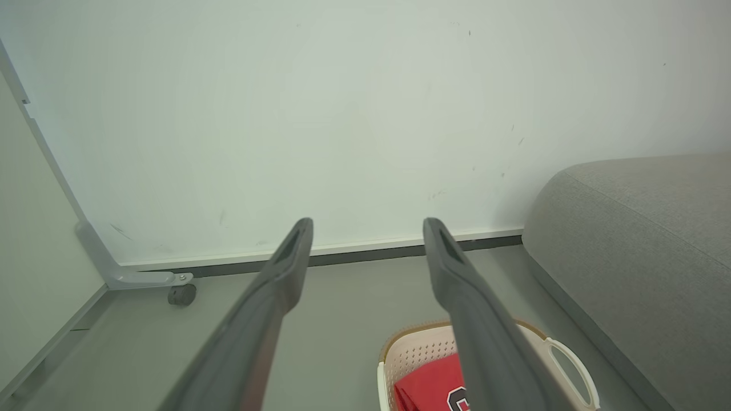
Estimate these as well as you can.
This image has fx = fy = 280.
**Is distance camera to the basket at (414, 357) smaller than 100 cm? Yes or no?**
yes

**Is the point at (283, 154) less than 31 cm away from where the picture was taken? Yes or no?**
no

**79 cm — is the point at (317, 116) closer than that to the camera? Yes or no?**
yes

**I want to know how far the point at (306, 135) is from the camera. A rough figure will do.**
Looks like 63 cm.

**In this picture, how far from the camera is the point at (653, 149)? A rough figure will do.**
It's about 77 cm away.

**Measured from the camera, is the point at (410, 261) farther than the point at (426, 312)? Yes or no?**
yes

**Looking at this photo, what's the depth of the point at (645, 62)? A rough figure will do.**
The depth is 64 cm.

